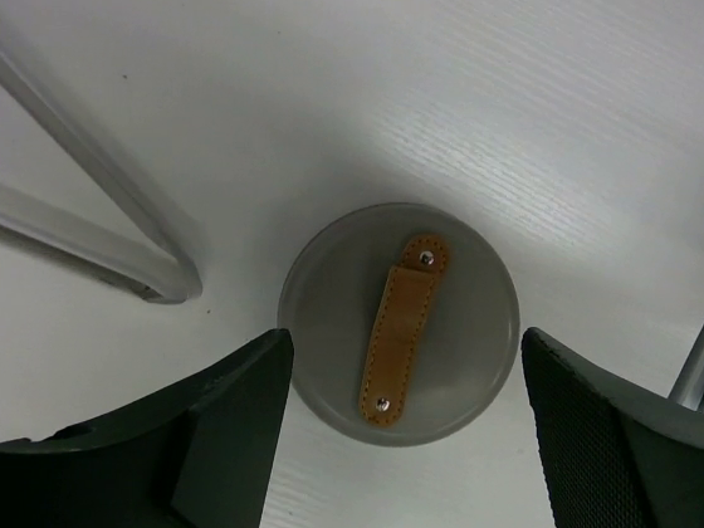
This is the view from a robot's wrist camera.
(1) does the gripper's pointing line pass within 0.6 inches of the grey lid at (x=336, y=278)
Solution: no
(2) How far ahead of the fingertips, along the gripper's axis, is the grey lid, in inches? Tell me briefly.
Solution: About 1.9 inches along the axis.
